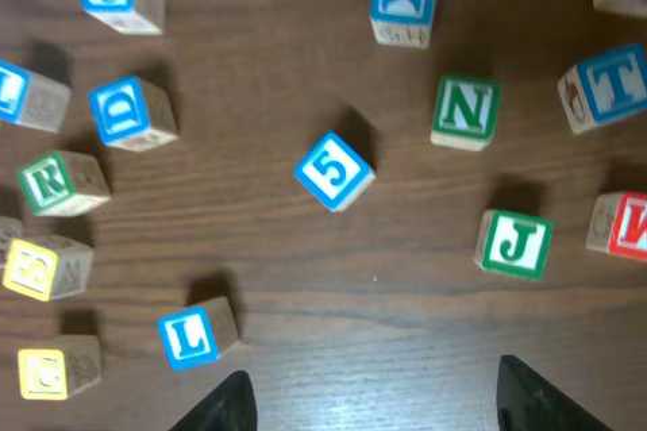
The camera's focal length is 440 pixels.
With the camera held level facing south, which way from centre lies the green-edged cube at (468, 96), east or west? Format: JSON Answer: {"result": "west"}
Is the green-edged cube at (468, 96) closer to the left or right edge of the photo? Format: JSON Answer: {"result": "right"}
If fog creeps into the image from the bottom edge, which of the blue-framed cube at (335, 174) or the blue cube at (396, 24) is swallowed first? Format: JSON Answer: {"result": "the blue-framed cube"}
